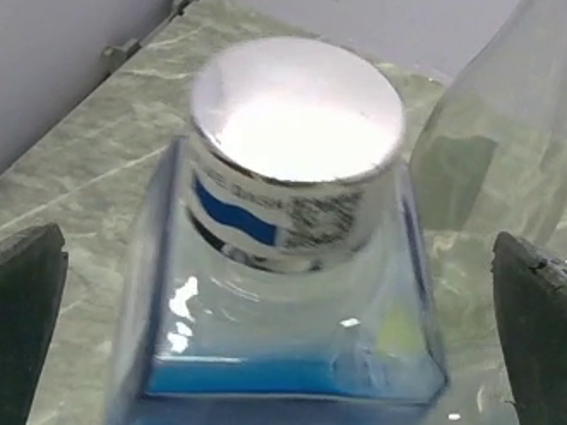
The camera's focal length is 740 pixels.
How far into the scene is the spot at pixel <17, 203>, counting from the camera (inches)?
19.1 inches
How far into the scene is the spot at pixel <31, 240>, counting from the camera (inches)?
5.3 inches
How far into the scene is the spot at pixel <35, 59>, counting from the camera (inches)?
20.5 inches
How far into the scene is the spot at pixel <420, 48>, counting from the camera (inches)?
24.4 inches
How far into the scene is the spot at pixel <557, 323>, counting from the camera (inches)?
4.4 inches
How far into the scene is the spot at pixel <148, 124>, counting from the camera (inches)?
21.6 inches
